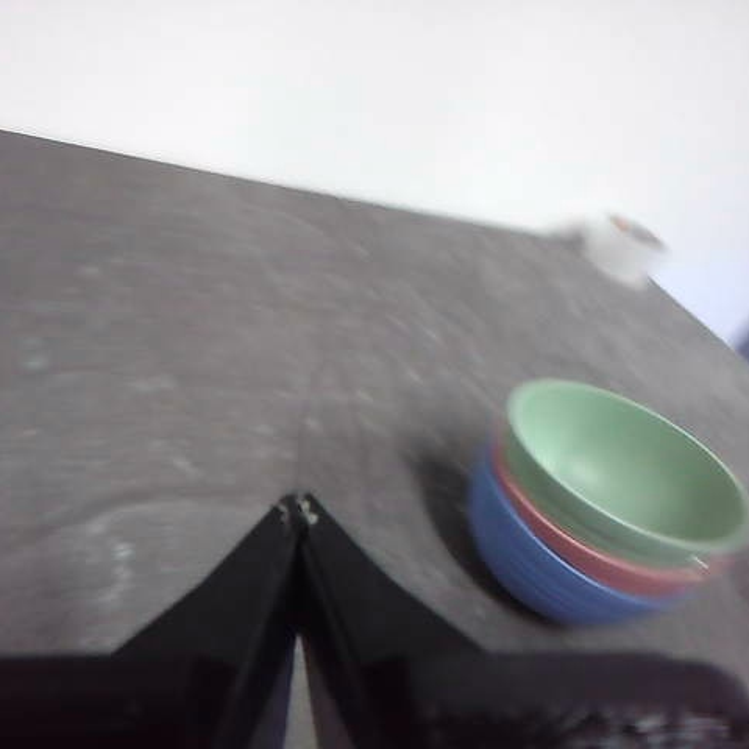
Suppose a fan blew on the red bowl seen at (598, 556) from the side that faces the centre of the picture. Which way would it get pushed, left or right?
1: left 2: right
2
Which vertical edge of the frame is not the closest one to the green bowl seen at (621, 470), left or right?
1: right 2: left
2
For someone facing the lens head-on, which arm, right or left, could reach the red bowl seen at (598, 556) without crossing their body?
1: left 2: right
1
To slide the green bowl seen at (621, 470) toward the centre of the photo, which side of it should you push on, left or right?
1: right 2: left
1
